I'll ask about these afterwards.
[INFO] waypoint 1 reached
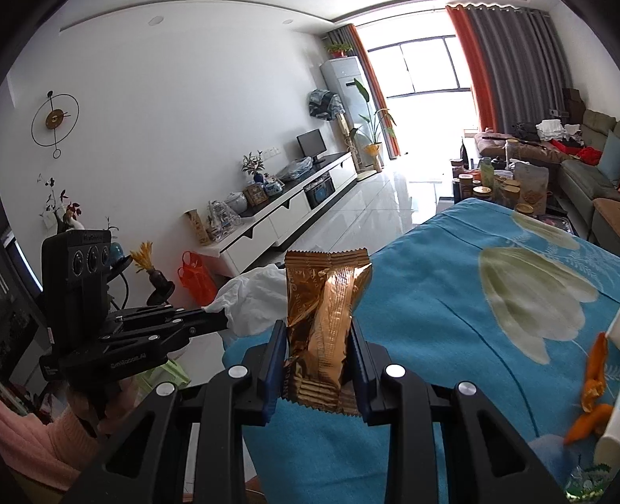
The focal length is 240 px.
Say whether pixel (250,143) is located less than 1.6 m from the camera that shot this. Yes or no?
no
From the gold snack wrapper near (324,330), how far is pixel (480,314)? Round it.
0.2 m
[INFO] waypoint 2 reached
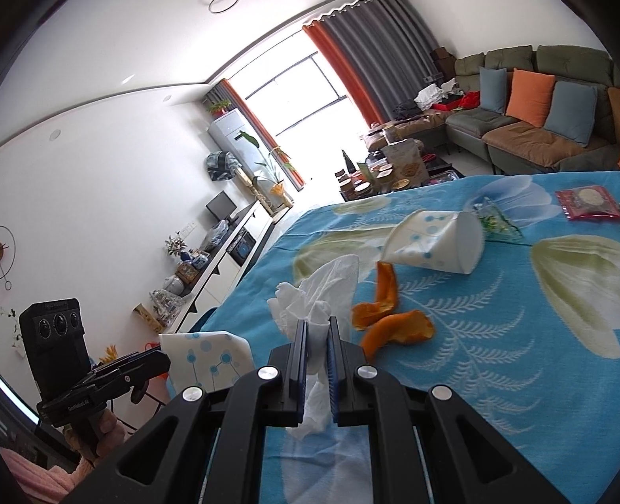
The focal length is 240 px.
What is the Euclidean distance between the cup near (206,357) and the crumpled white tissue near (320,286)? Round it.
0.1 m
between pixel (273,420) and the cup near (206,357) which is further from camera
the cup near (206,357)
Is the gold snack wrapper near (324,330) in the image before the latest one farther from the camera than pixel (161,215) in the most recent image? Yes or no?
no
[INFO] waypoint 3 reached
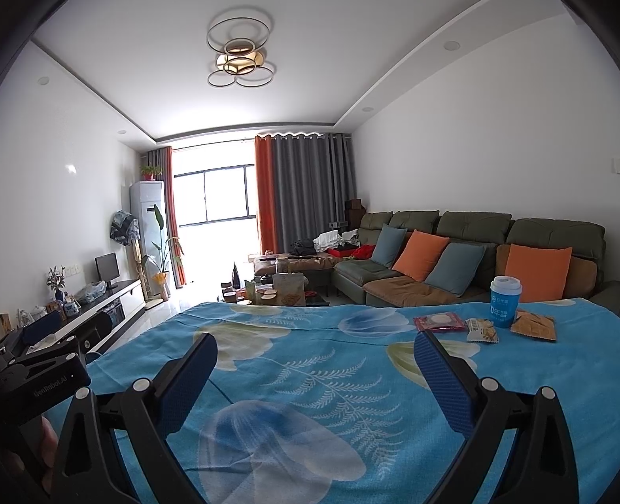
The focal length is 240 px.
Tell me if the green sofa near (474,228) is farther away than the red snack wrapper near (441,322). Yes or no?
yes
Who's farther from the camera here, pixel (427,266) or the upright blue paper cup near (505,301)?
pixel (427,266)
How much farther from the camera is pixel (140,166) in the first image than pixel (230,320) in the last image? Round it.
0.9 m
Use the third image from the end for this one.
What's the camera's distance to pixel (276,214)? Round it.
1.9 m
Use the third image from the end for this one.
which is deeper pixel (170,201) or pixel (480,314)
pixel (170,201)
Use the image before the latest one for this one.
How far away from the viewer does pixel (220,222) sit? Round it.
2.6 m
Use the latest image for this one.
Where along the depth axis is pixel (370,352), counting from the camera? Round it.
0.3 m
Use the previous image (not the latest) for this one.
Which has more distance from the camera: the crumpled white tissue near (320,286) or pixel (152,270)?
pixel (152,270)
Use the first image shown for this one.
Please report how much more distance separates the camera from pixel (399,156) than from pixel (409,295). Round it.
3.2 m
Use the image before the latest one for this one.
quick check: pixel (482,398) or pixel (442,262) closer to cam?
pixel (482,398)
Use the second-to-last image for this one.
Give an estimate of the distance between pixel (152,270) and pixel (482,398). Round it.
2.3 m
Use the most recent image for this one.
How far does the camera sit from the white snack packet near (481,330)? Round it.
0.3 m
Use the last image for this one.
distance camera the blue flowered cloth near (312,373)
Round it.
0.3 m
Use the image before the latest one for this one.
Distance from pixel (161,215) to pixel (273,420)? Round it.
2.5 m
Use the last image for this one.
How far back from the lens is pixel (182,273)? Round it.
3.4 m
